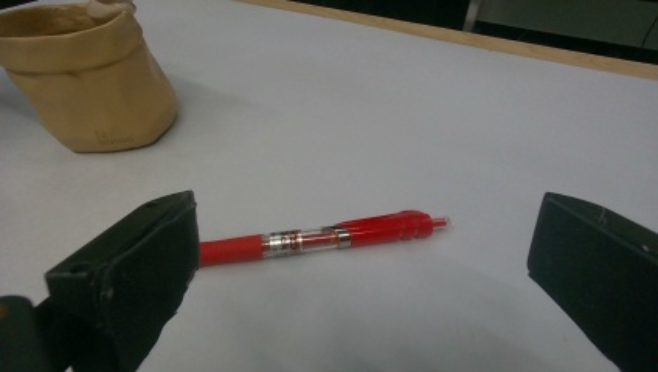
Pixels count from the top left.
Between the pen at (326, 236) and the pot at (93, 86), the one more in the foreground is the pen.
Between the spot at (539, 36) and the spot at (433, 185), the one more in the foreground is the spot at (433, 185).
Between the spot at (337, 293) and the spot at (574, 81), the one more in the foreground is the spot at (337, 293).
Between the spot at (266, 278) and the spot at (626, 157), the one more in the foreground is the spot at (266, 278).
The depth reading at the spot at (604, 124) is 24.7 cm.
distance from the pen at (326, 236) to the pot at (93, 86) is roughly 16.2 cm
